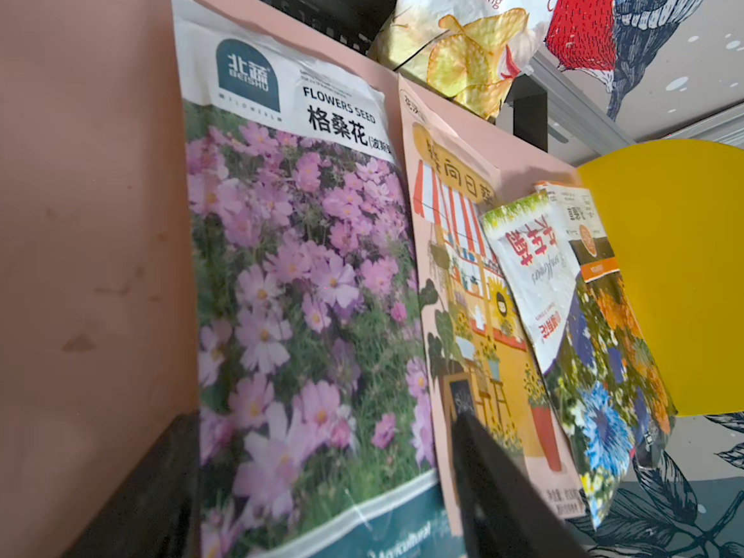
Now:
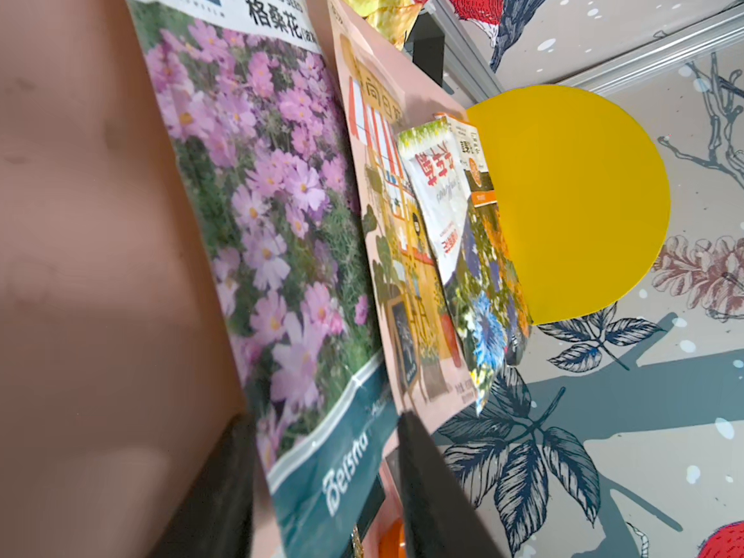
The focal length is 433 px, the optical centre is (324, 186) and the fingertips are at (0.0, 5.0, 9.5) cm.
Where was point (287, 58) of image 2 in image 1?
[342, 160]
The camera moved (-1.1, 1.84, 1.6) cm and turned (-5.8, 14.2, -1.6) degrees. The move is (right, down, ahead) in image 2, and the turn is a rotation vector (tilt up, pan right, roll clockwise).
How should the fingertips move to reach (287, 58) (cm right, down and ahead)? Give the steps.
In image 1: (342, 160)
Lens distortion: small, but non-square pixels can throw off triangulation
Depth by eye ≈ 15.0 cm
Right of the camera ≈ -1.3 cm
Down from the camera ≈ -4.2 cm
From the fingertips = (right, down, depth) - fingertips = (-1.3, -4.2, 15.0) - (0.0, 5.0, 9.5) = (-1.3, -9.2, 5.5) cm
Would closing now pinch that exact spot? no
